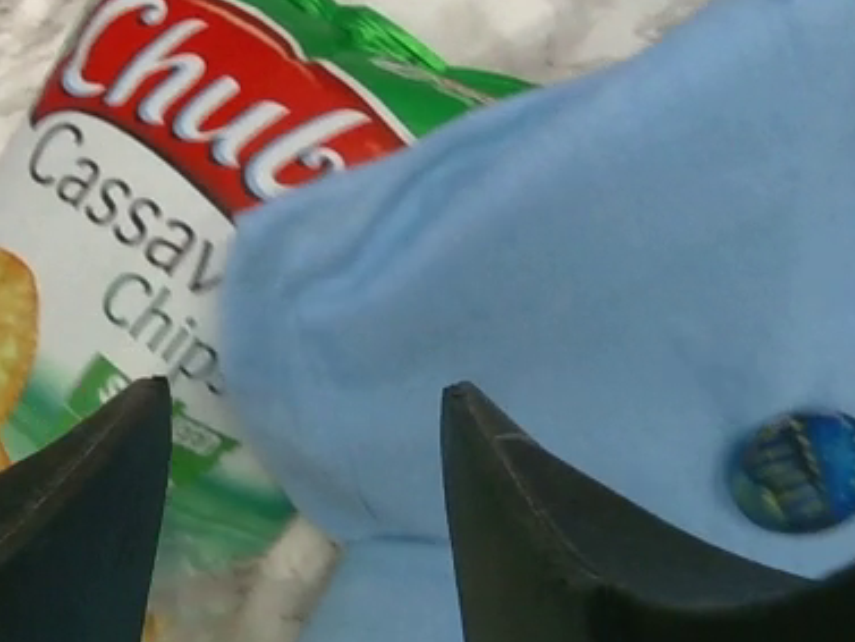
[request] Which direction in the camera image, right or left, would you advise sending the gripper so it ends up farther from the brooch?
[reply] left
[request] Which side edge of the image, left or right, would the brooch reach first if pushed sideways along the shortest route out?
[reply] right
